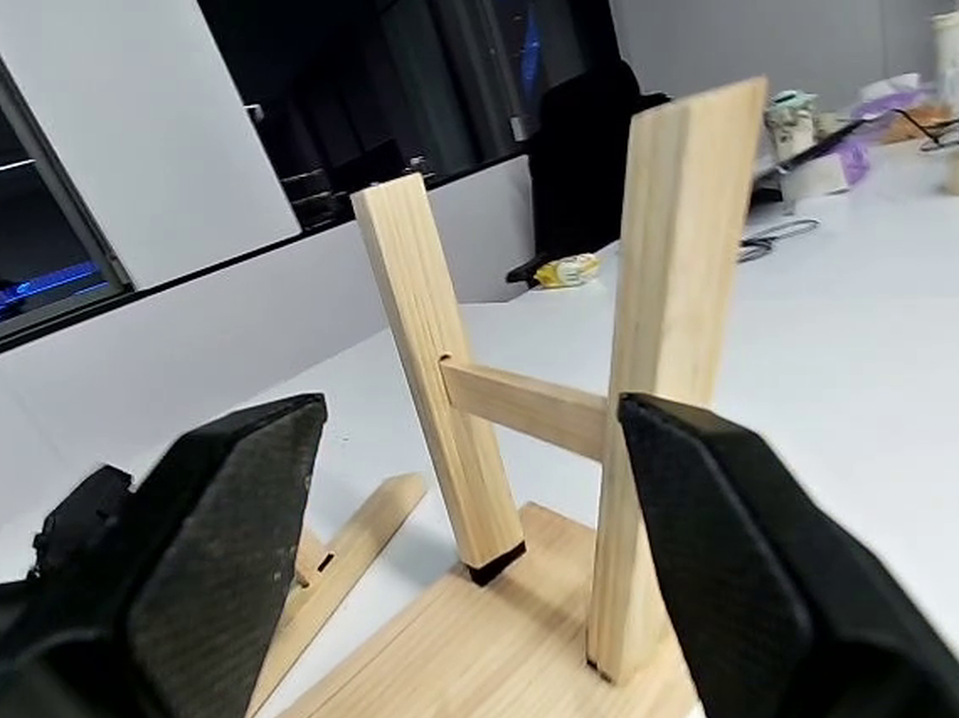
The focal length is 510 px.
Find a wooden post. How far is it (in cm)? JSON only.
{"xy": [392, 212], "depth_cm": 25.7}
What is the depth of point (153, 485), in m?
0.067
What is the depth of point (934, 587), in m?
0.220
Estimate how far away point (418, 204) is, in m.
0.264
